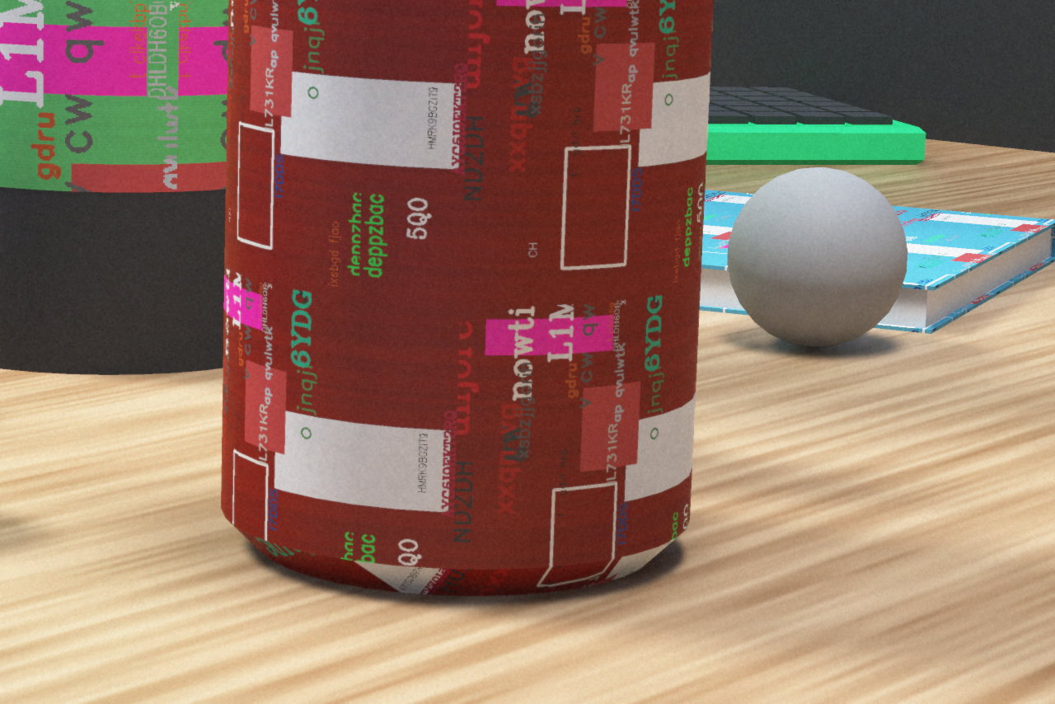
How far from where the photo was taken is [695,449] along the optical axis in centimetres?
57.3

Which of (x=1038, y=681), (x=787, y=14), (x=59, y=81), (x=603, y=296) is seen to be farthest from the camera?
(x=787, y=14)

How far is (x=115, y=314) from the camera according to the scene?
62.5 cm

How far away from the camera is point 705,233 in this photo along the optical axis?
2.588 ft

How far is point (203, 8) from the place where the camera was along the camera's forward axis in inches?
24.42

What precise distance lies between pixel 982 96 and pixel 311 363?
728 mm

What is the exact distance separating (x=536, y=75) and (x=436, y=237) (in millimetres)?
29

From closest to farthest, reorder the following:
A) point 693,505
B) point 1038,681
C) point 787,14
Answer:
point 1038,681 < point 693,505 < point 787,14

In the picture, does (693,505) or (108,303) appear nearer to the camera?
(693,505)

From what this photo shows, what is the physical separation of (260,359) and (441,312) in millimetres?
35

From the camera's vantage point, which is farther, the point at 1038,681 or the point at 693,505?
the point at 693,505

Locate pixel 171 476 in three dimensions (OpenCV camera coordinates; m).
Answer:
(-0.066, 0.023, 0.535)

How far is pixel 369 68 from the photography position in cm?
44.2

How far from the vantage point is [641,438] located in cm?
46.3

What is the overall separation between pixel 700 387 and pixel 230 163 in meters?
0.191

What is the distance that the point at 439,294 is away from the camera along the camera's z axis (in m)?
0.445

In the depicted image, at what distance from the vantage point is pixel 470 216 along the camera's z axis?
0.443 metres

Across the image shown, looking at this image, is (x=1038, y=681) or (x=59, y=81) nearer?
(x=1038, y=681)

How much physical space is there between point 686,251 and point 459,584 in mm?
65

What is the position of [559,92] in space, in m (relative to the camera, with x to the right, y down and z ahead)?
(0.005, -0.040, 0.442)

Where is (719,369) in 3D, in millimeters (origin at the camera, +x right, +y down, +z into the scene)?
(44, 4, 658)

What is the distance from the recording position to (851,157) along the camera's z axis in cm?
106.1

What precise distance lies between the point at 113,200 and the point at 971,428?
18.9 cm
